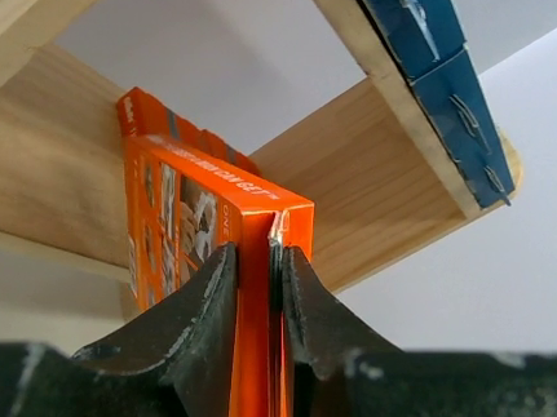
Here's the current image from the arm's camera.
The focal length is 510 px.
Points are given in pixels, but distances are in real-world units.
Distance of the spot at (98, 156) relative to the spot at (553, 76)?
~715mm
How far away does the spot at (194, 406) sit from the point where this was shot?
~70mm
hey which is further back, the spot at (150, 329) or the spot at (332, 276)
the spot at (332, 276)
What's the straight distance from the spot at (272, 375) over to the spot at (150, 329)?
~67mm
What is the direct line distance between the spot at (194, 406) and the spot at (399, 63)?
~223mm
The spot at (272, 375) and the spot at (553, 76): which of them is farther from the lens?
the spot at (553, 76)
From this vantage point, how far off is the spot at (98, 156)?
~376mm
